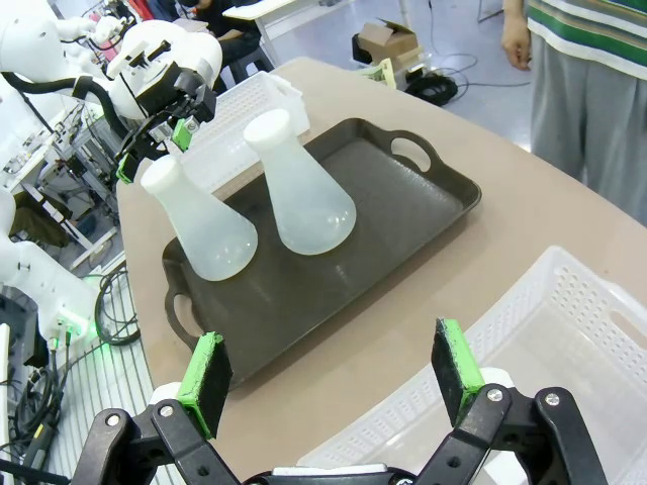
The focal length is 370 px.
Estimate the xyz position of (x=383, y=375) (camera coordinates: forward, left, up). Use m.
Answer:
(0.344, -0.059, -0.121)

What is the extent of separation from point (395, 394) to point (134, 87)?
491mm

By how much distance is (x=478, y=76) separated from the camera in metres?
2.079

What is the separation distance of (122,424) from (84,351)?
0.824m

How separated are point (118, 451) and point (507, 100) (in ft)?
7.598

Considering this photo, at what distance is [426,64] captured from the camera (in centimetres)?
214.9

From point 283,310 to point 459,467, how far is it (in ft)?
1.205

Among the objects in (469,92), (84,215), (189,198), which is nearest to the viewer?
(189,198)

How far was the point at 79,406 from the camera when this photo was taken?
623mm

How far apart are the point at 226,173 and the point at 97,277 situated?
52.4cm

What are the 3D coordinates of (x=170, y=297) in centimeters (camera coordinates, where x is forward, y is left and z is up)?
(46.3, 20.8, -6.1)

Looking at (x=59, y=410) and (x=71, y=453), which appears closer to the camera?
(x=71, y=453)

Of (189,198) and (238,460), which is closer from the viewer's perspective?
(238,460)

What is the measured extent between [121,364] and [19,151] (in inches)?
87.49

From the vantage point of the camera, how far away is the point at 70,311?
0.699 meters

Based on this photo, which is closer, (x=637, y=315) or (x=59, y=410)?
(x=637, y=315)

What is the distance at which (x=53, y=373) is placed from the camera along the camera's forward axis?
660 mm

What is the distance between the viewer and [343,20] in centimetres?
336.5

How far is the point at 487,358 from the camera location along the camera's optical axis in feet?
1.030

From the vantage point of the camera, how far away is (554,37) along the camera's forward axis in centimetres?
50.3

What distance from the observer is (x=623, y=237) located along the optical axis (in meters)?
0.323

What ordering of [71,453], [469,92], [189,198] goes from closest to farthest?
1. [189,198]
2. [71,453]
3. [469,92]

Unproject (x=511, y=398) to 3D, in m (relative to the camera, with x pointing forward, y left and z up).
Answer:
(0.087, -0.052, -0.041)
